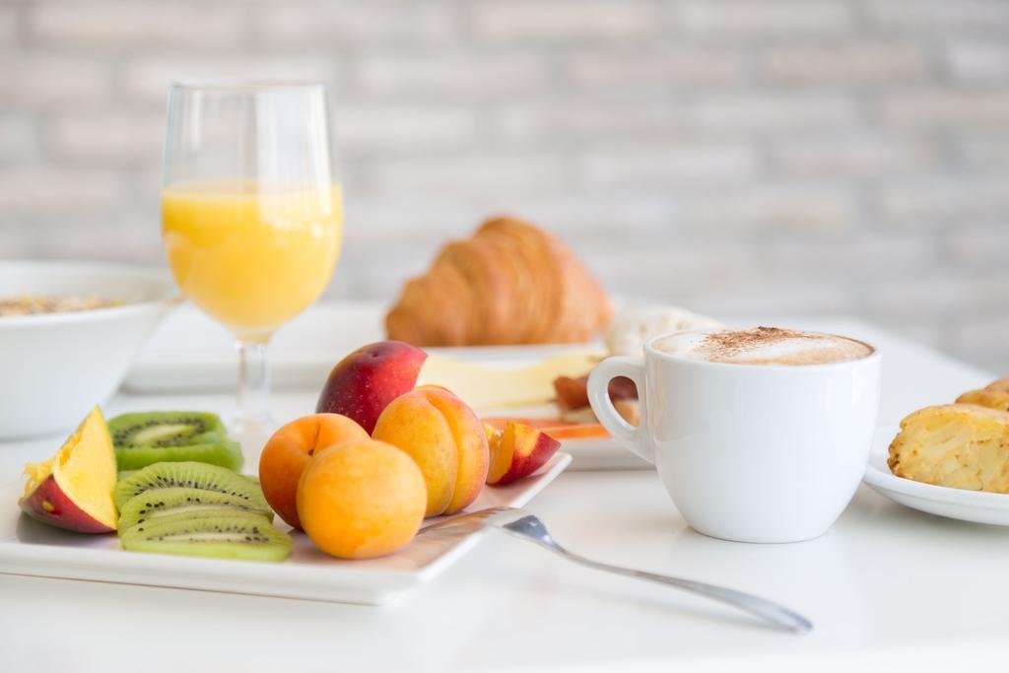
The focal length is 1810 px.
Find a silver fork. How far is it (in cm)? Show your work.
Position in the image: (542, 538)
Edge pixels: (424, 529), (811, 626)
Span in pixels = sqrt((811 - 424)^2 + (626 - 529)^2) = 399 px
Actual span: about 14.2 cm
Depth = focal length * actual span / span in pixels = 1810 * 14.2 / 399 = 64.4 cm
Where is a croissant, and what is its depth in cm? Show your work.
Position in the image: (501, 292)
Edge pixels: (393, 305), (597, 284)
Span in pixels = sqrt((597 - 393)^2 + (305 - 284)^2) = 205 px
Actual span: about 13.0 cm
Depth = focal length * actual span / span in pixels = 1810 * 13.0 / 205 = 114.8 cm
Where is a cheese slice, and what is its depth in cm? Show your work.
Position in the image: (504, 379)
Edge pixels: (417, 383), (598, 362)
Span in pixels = sqrt((598 - 417)^2 + (383 - 362)^2) = 182 px
Actual span: about 9.1 cm
Depth = focal length * actual span / span in pixels = 1810 * 9.1 / 182 = 90.5 cm
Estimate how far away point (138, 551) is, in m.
0.657
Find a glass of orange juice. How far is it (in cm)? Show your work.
Position in the image: (249, 215)
Edge pixels: (246, 82), (258, 433)
Span in pixels = sqrt((258 - 246)^2 + (433 - 82)^2) = 351 px
Actual span: about 17.1 cm
Depth = focal length * actual span / span in pixels = 1810 * 17.1 / 351 = 88.2 cm
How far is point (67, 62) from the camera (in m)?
1.536
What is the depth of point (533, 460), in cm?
72.8
